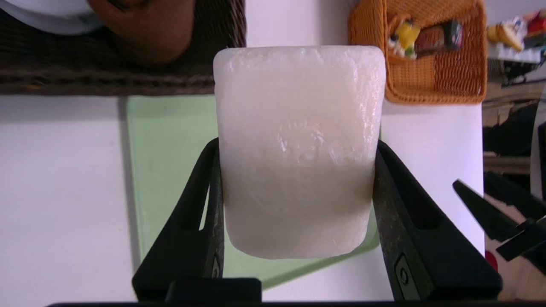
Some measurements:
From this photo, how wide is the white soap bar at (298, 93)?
5.5 cm.
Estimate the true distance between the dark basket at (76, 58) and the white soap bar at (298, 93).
26.1 cm.
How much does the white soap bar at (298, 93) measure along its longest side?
7.8 cm.
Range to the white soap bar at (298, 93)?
9.1 cm.
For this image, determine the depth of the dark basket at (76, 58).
25.5 cm.
